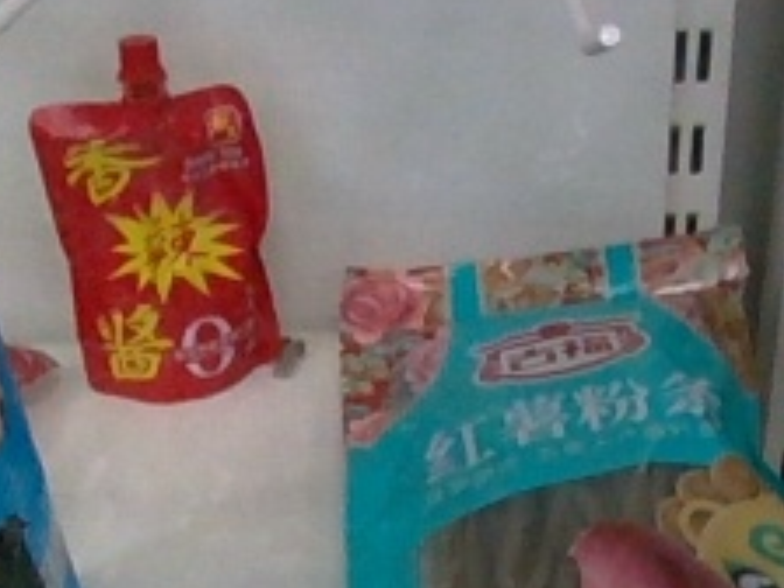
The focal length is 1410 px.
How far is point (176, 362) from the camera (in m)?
0.666
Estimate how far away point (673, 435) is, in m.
0.555
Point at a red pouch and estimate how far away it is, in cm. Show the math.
Position in the image: (159, 201)
Edge pixels: (62, 240), (267, 193)
Size in the image = √((267 − 62)² + (240 − 193)²) = 210 px
True size ≈ 9.4 cm
Distance from the camera = focal length × true size ÷ size in the image = 1410 × 9.4 ÷ 210 = 63.1 cm
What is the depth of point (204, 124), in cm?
62.4
